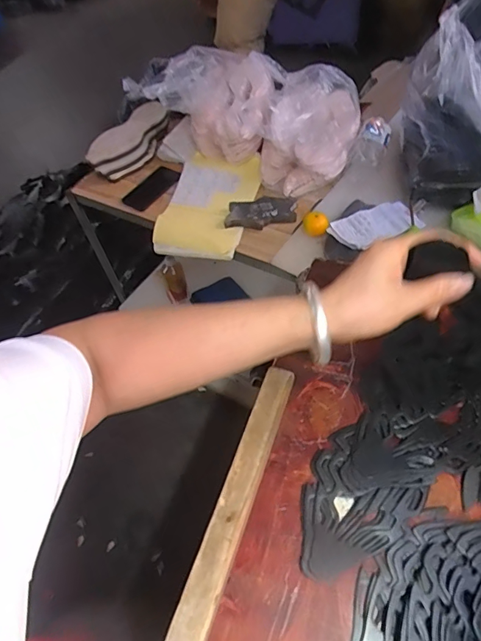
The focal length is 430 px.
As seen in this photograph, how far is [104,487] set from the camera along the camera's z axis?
1.287m

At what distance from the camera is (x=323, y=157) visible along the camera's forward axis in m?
0.969

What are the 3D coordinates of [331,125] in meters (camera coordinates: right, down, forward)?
(0.212, -0.453, 0.990)

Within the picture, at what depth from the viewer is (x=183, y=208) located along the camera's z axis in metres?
1.037

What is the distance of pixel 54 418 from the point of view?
28.1 cm

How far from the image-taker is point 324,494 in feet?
1.475

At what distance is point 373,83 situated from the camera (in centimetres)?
184.8

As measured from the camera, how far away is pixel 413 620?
14.75 inches

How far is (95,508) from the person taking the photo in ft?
4.132

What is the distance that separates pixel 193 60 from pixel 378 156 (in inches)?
22.18

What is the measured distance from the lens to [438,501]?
442 mm

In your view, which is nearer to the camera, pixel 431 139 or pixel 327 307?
pixel 327 307

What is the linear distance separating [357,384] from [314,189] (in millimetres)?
651

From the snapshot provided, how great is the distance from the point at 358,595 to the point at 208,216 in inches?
32.24

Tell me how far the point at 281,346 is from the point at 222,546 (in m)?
0.213

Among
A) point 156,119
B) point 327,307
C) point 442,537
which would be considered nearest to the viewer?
point 327,307

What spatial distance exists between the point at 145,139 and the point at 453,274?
3.349 feet

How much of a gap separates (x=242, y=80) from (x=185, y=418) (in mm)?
982

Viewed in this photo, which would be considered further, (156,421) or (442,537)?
(156,421)

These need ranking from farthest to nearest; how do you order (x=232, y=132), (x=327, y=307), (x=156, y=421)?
(x=156, y=421) → (x=232, y=132) → (x=327, y=307)

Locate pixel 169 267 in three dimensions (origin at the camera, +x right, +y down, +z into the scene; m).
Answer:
(-0.215, -0.159, 1.283)

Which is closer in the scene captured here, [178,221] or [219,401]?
[178,221]

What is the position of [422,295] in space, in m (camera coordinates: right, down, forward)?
(0.137, -0.019, 0.323)
